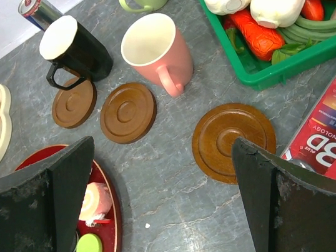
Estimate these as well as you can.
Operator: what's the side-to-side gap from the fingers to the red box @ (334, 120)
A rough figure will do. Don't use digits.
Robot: Right by eighteen centimetres
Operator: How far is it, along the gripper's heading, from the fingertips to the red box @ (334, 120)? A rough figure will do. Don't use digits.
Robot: Seven centimetres
